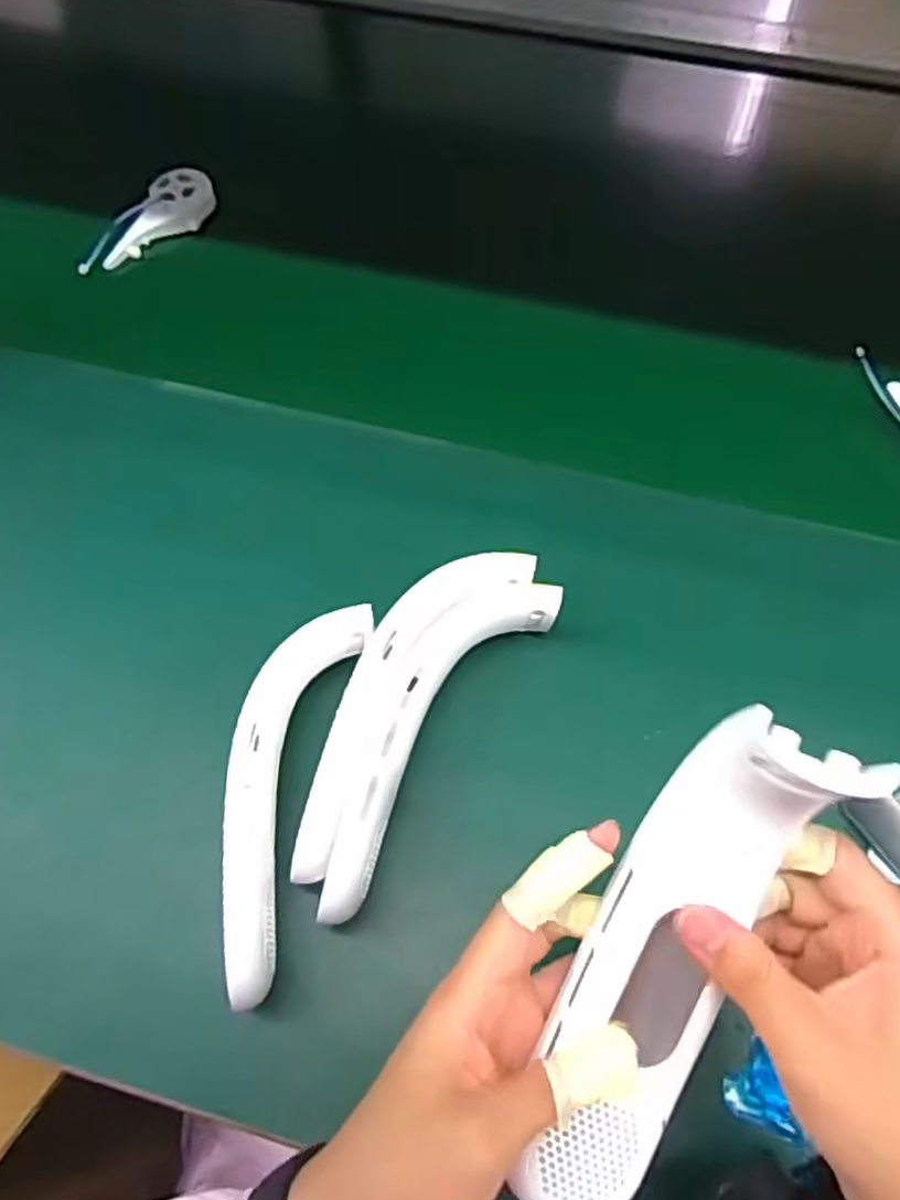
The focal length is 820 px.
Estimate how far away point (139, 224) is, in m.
0.571
